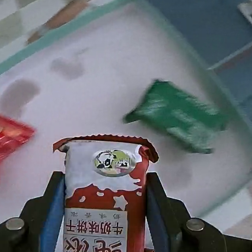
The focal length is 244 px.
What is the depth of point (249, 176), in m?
0.18
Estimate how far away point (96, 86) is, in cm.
25.1
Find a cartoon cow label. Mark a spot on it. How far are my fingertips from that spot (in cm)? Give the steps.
Where the fingertips would meet: at (103, 180), depth ≈ 12.9 cm
Cartoon cow label: at (114, 162), depth ≈ 10.9 cm
Ahead = object depth - fingertip depth = 10.9 - 12.9 = -2.0 cm
Right of the fingertips ≈ 0.5 cm
Down from the fingertips ≈ -1.5 cm
Distance = √(ahead² + right² + down²) = √((-2.0)² + 0.5² + (-1.5)²) = 2.5 cm
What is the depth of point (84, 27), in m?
0.27
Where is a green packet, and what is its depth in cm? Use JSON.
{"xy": [177, 122], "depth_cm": 19.3}
